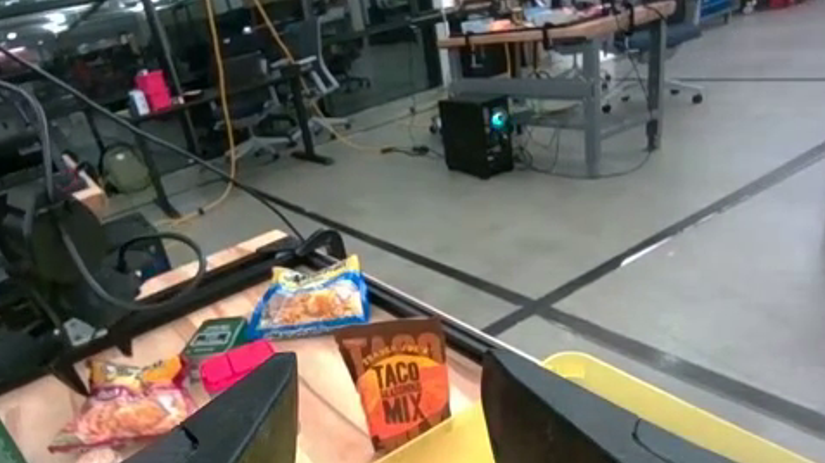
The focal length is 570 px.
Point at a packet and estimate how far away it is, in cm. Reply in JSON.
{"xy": [395, 358], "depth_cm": 41.5}
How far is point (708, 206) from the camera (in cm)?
263.2
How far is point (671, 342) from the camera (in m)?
1.846
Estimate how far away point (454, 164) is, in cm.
380.8
